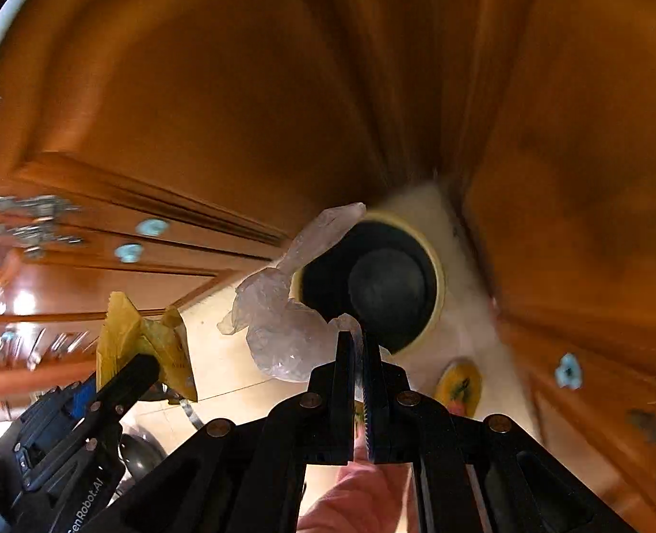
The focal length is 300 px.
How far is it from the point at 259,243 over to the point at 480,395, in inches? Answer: 23.2 in.
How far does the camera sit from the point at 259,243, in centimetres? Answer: 58.8 cm.
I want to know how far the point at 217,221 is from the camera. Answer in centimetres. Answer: 41.9 cm.
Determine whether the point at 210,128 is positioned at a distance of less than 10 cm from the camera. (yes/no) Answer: No.
